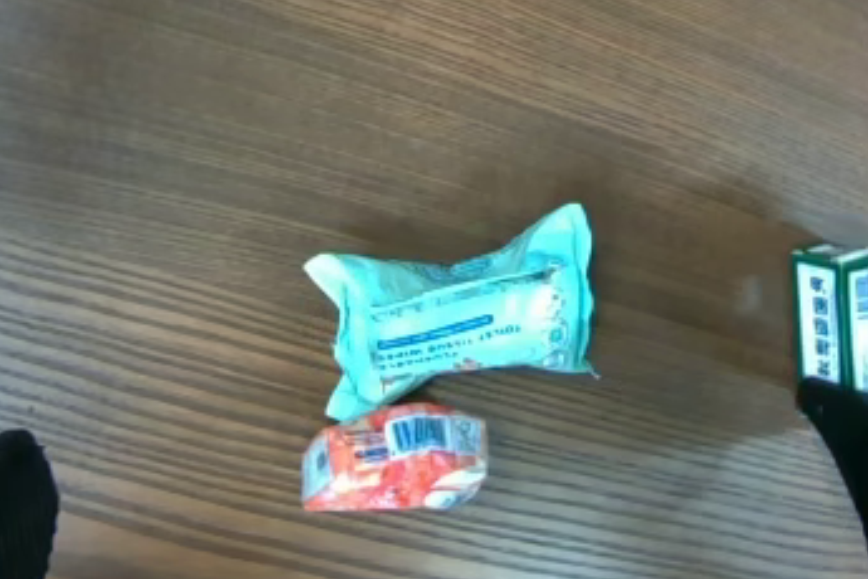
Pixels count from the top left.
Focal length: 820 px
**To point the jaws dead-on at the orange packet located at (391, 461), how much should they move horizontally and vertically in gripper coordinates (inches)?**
Aligning the claw with the orange packet located at (391, 461) in the gripper frame takes 1.1 in left and 6.8 in down.

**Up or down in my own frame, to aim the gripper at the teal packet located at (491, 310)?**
To aim directly at the teal packet located at (491, 310), the end effector must shift, in its own frame, down.

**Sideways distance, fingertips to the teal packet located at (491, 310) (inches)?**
To be in line with the teal packet located at (491, 310), the fingertips should slide 0.5 in right.

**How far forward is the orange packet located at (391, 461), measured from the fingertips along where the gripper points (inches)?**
In the pointing direction, the distance still to close between the jaws and the orange packet located at (391, 461) is 6.9 in.

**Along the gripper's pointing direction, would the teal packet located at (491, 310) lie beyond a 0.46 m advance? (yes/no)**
no

